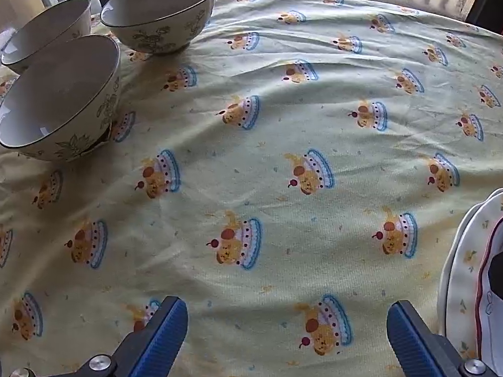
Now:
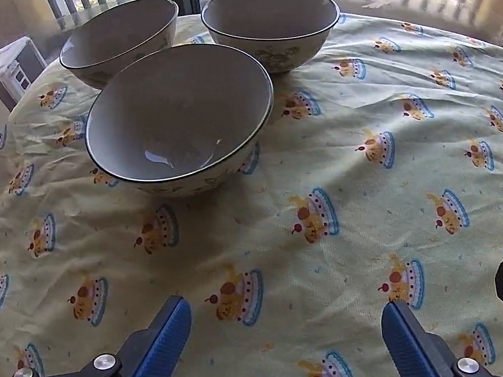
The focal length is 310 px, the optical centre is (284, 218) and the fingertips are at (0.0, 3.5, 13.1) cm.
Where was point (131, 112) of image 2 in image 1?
[33, 97]
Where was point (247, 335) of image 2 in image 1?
[92, 276]
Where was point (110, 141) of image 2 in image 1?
[13, 121]
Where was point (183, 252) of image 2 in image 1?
[60, 207]
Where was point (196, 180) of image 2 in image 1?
[49, 145]
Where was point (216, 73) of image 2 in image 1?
[90, 60]
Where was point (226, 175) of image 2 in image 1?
[82, 141]
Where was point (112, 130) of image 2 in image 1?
[17, 113]
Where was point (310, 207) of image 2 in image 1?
[155, 167]
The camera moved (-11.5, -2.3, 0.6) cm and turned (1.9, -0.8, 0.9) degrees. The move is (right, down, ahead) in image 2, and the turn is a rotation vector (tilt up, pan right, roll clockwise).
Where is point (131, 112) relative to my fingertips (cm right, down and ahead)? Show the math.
In image 1: (33, 97)
Lens distortion: too large to triangulate
Estimated depth ≈ 19.7 cm
Right of the camera ≈ -11.3 cm
Down from the camera ≈ -7.8 cm
From the fingertips = (right, down, depth) - fingertips = (-11.3, -7.8, 19.7) - (0.0, 3.5, 13.1) = (-11.3, -11.3, 6.6) cm
Between the fingers? no
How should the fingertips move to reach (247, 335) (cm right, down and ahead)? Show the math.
In image 1: (92, 276)
Lens distortion: too large to triangulate
Estimated depth ≈ 18.7 cm
Right of the camera ≈ -2.4 cm
Down from the camera ≈ 7.4 cm
From the fingertips = (right, down, depth) - fingertips = (-2.4, 7.4, 18.7) - (0.0, 3.5, 13.1) = (-2.4, 3.9, 5.6) cm
Between the fingers? no
